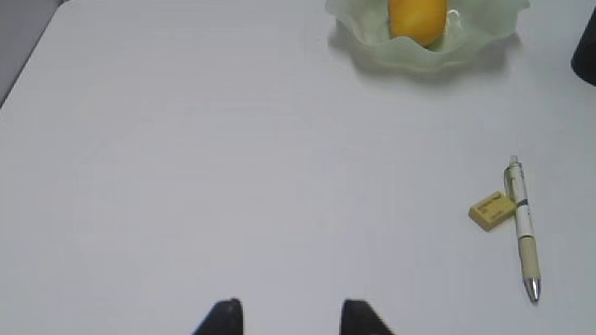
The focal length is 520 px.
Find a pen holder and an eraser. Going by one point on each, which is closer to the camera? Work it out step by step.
Pen holder: pixel (595, 61), depth ~ 53.3 cm
Eraser: pixel (490, 211), depth ~ 42.8 cm
Compare the depths: 42.8 < 53.3
Closer: eraser
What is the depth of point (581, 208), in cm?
44.0
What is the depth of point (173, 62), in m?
0.597
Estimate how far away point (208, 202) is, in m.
0.457
